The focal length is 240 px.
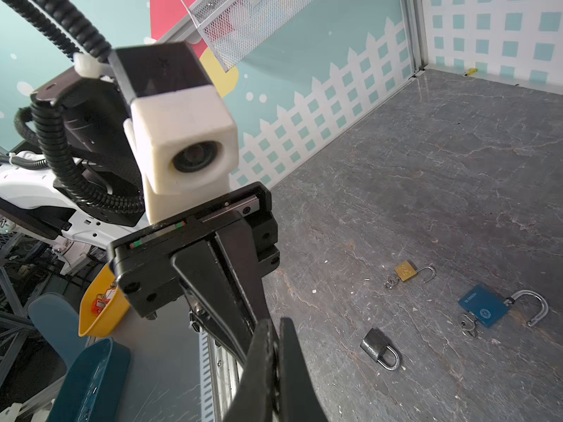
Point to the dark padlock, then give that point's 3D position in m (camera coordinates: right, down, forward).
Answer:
(379, 349), at (0.138, 0.182, 0.346)

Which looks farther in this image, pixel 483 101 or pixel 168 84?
pixel 483 101

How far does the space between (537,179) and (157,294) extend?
531 millimetres

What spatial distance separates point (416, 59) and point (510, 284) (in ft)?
2.095

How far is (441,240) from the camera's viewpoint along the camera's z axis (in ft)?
1.298

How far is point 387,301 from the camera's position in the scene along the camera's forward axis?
38.6cm

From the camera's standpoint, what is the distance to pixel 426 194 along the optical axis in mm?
451

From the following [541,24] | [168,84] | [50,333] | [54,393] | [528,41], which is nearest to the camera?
[168,84]

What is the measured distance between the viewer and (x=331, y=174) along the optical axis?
2.020 ft

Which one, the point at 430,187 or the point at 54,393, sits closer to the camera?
the point at 430,187

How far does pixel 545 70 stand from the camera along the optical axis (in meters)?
0.462

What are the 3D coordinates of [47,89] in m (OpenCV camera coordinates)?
(-0.115, -0.056, 0.111)

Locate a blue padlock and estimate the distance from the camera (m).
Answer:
(485, 306), 0.314 m

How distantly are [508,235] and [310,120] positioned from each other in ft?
1.736

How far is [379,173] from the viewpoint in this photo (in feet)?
1.760

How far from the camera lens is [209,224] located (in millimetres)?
136

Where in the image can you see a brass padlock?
(405, 271)

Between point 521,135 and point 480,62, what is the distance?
0.256 metres

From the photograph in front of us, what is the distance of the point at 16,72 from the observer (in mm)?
463

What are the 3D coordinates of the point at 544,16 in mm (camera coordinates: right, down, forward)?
(466, -323, 417)
